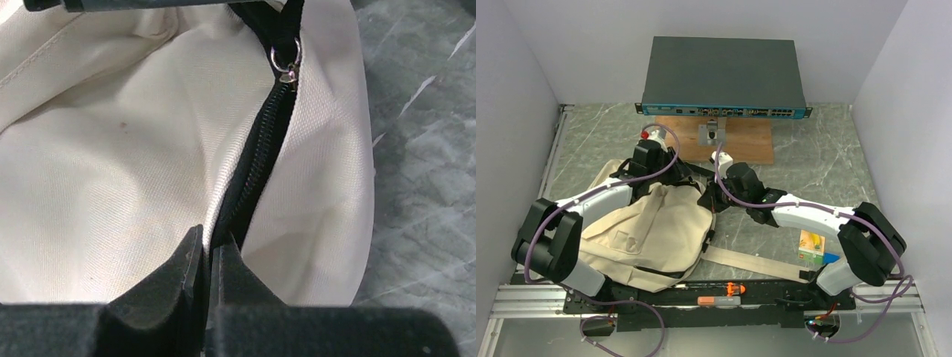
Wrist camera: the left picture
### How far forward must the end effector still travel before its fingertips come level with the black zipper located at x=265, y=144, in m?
0.025 m

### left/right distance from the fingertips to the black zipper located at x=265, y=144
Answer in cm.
2.0 cm to the right

